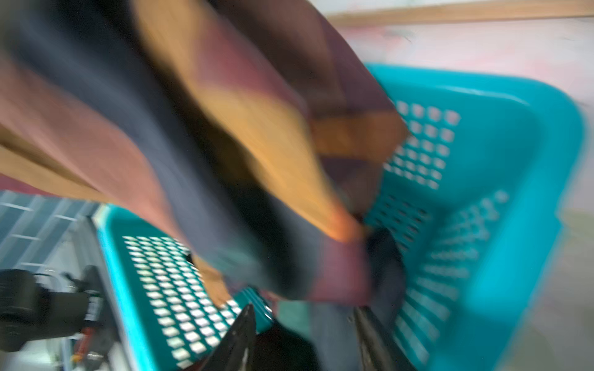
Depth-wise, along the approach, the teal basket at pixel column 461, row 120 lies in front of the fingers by 7.3 cm.
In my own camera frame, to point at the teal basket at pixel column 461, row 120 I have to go up.
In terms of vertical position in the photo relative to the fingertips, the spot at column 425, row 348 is further down.
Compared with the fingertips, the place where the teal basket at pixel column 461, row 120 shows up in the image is higher.
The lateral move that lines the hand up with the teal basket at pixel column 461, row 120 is 9.9 cm right.
